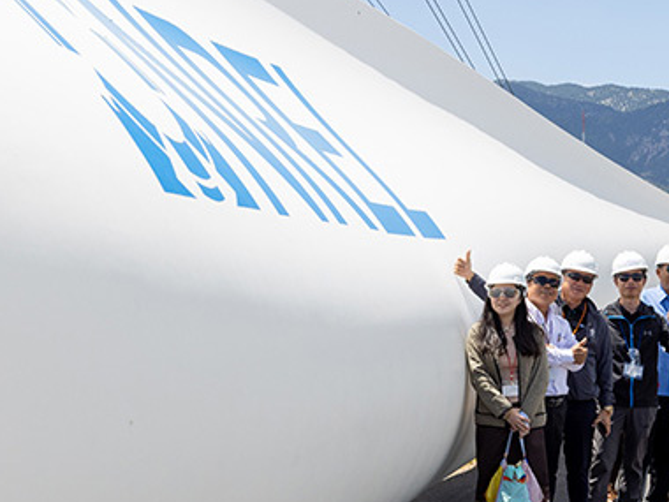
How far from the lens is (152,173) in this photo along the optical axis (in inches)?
139

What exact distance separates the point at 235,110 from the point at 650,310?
3642 millimetres

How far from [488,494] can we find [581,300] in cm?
148

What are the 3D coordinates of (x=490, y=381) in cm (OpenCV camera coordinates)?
(91, 76, 594)

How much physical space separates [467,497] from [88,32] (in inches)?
220

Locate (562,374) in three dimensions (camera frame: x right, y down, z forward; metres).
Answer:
(1.46, 0.79, 6.51)

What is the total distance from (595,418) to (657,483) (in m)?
1.15

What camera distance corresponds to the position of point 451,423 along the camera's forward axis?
5870 mm

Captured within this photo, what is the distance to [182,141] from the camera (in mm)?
3938

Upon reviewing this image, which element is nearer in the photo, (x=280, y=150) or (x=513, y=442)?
(x=280, y=150)

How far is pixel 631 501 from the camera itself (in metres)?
7.14

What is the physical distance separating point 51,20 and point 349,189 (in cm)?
202

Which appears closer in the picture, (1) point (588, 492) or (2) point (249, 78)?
(2) point (249, 78)

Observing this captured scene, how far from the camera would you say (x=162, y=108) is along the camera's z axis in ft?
13.2

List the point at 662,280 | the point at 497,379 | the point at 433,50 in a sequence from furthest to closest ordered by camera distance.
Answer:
the point at 433,50
the point at 662,280
the point at 497,379

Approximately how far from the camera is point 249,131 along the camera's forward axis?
4.84 m

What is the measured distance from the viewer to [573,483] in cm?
673

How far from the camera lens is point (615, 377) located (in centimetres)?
695

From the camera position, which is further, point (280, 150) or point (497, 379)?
point (497, 379)

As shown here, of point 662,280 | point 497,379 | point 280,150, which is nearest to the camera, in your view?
point 280,150

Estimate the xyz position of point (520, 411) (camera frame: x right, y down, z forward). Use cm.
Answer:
(110, 95, 604)

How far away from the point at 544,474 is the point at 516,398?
0.57m

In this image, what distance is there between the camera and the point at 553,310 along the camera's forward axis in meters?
6.59
